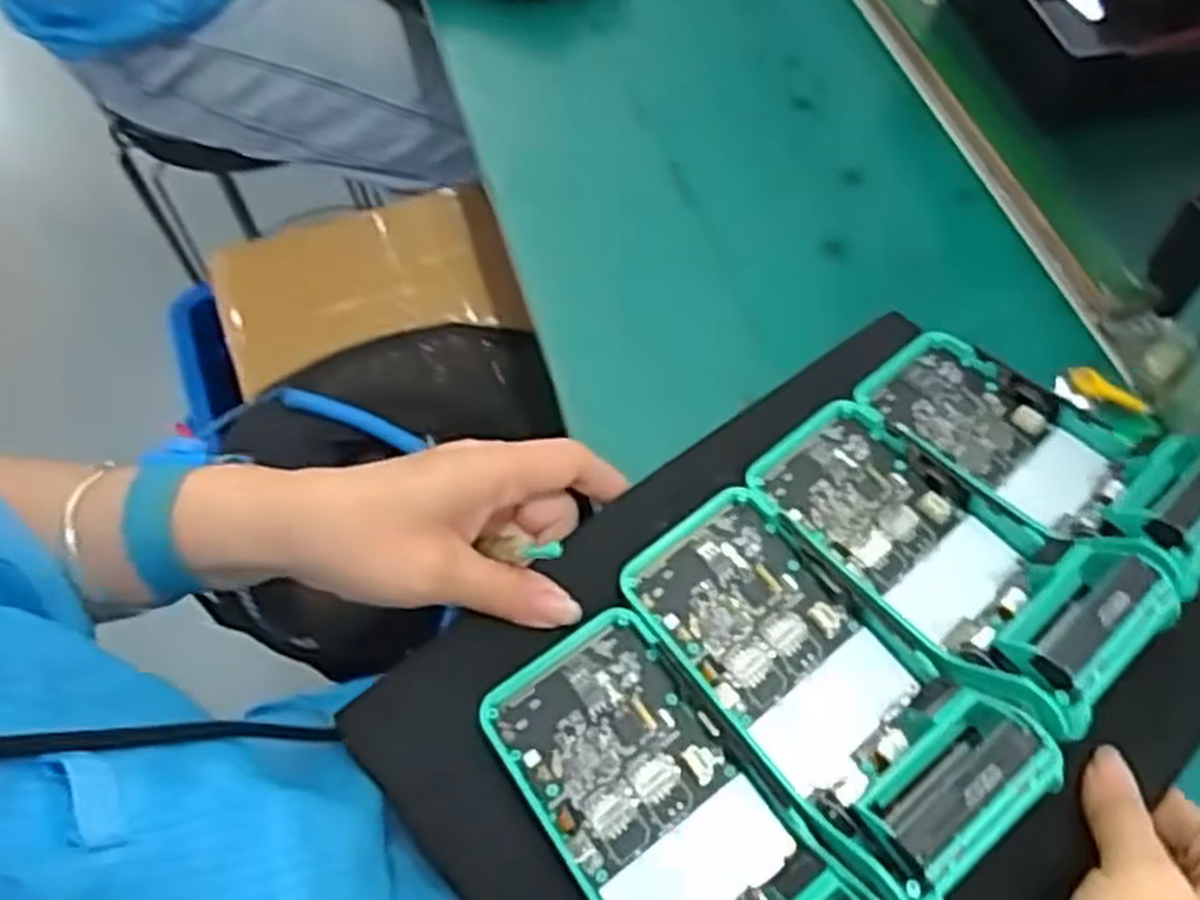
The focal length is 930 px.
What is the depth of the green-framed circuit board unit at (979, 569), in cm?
39.1
